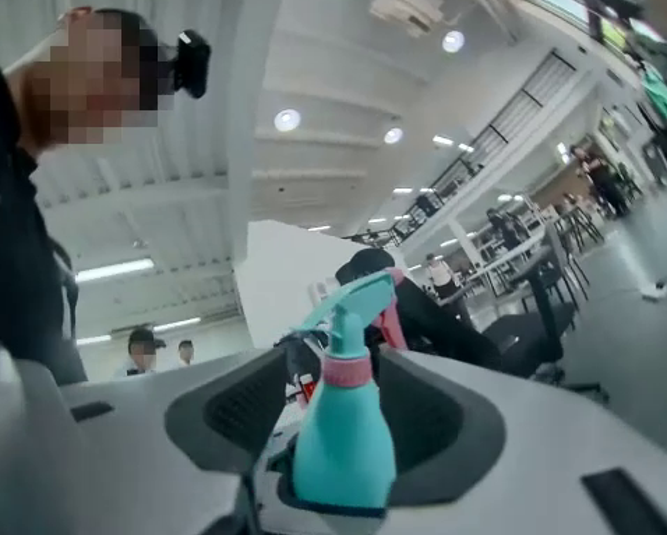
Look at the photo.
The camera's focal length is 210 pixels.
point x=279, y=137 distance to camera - 418.0 cm
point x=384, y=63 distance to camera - 329.8 cm
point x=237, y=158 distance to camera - 159.6 cm
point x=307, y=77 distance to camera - 318.9 cm
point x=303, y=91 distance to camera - 342.5 cm
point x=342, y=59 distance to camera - 302.4 cm
